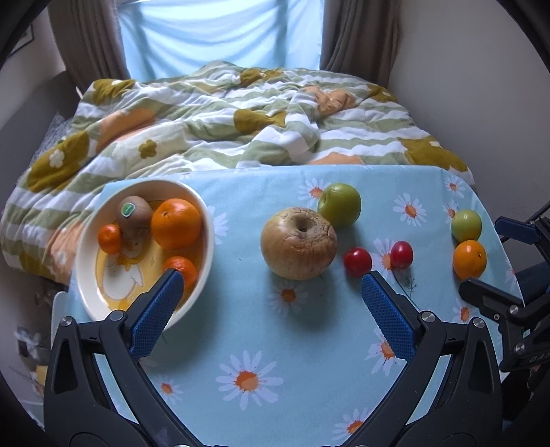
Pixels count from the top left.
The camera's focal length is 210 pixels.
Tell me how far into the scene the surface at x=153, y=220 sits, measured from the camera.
Measured from the camera, the surface at x=153, y=220 is 20.0 centimeters away.
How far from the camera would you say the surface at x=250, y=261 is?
The camera is separated from the surface at x=250, y=261 by 22.9 centimeters.
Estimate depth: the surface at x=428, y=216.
The camera is separated from the surface at x=428, y=216 by 26.2 centimeters.
